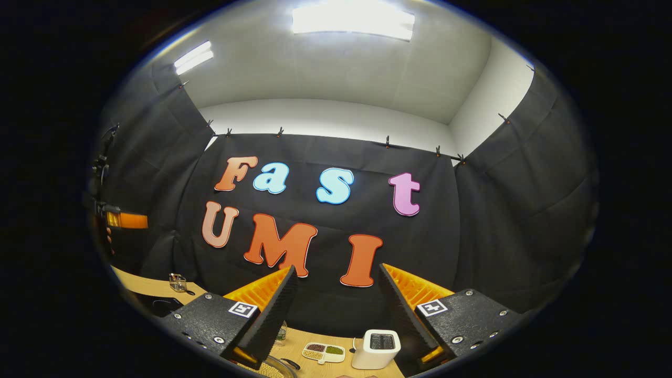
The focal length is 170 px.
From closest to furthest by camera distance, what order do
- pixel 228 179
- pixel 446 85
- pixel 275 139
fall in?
1. pixel 228 179
2. pixel 275 139
3. pixel 446 85

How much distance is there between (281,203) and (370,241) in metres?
0.51

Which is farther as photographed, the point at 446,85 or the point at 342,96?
the point at 342,96

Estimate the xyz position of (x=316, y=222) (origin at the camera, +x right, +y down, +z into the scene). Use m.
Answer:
(-0.100, 0.163, 0.805)

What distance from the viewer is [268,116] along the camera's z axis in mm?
2063

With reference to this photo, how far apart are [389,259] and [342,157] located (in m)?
0.70

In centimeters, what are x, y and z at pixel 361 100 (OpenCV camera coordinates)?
(37.3, -160.5, 220.4)

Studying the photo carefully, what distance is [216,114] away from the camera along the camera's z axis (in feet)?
6.98

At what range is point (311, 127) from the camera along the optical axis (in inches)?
78.00

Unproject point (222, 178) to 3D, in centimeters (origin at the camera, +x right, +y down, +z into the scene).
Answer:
(-78.7, -11.2, 95.8)

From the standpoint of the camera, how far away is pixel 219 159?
1054mm

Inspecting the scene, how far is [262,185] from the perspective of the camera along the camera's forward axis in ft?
3.02

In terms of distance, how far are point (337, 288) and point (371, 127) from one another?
2083 mm

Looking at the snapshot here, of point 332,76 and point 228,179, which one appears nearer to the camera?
point 228,179

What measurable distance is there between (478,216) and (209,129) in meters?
2.17

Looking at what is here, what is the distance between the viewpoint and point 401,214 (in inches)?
31.83

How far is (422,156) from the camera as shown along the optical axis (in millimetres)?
1011

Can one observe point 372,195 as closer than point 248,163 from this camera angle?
Yes

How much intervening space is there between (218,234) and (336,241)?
27.39 inches

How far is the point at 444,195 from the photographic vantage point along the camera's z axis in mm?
844

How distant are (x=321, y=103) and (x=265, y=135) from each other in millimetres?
1514

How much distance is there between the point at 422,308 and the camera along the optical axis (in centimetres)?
6.2

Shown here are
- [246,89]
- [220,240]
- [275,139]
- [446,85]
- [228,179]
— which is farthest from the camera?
[246,89]
